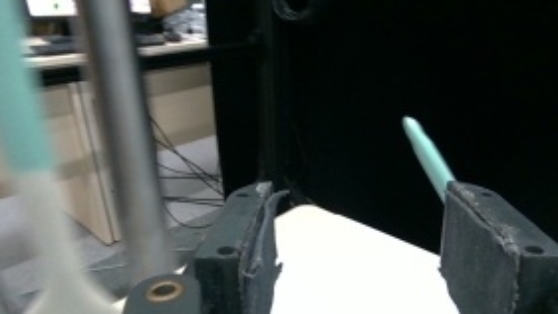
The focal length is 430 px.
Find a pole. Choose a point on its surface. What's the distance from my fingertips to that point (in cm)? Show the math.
Where the fingertips would meet: at (361, 213), depth ≈ 11.4 cm
Pole: at (118, 114), depth ≈ 14.4 cm
Ahead = object depth − fingertip depth = 14.4 − 11.4 = 3.0 cm
Right of the fingertips ≈ -7.9 cm
Down from the fingertips ≈ -3.1 cm
Distance = √(ahead² + right² + down²) = √(3.0² + (-7.9)² + (-3.1)²) = 9.0 cm
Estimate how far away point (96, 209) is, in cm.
175.9
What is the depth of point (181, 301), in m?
0.065
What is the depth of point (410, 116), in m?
1.279
